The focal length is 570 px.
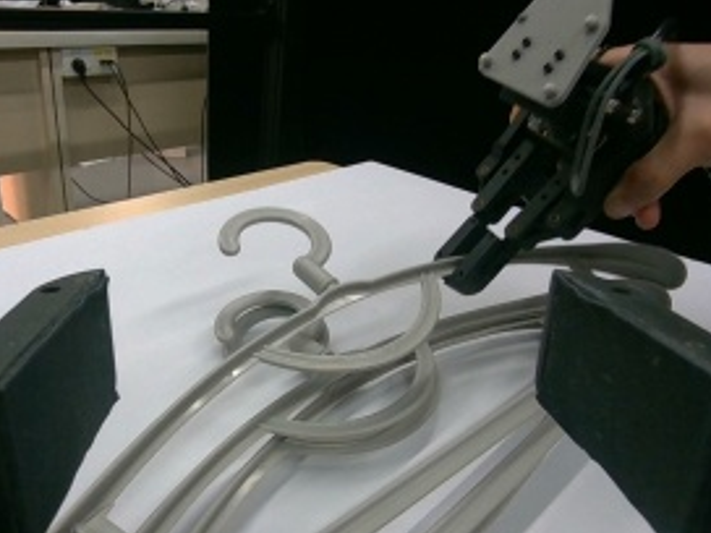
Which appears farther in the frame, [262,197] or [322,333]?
[262,197]

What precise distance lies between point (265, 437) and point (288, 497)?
35mm

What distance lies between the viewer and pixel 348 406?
0.308 meters

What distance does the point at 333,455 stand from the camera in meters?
0.278

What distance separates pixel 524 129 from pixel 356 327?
160 mm

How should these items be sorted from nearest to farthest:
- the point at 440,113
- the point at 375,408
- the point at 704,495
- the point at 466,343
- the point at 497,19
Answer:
1. the point at 704,495
2. the point at 375,408
3. the point at 466,343
4. the point at 497,19
5. the point at 440,113

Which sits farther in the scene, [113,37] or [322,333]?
[113,37]

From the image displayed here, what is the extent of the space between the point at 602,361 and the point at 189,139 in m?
1.826

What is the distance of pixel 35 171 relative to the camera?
1.584m

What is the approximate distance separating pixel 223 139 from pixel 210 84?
14.8 centimetres

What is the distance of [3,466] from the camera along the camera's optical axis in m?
0.062

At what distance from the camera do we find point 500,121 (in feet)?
3.619

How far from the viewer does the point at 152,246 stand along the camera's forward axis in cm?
45.8

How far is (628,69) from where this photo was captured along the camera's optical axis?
282 mm

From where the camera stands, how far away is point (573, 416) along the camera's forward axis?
0.315 ft

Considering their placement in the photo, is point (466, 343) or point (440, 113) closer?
point (466, 343)

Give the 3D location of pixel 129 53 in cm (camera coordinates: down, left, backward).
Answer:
(-60.0, 63.5, -151.7)

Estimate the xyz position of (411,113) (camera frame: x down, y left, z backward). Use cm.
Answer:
(-33.1, -11.7, -125.0)

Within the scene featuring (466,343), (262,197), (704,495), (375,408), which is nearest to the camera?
(704,495)

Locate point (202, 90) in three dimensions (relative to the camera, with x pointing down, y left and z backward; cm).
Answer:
(-55.7, 48.4, -173.7)

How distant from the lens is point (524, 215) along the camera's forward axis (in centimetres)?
31.5

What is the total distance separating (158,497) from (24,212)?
1807 mm

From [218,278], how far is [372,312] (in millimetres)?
119
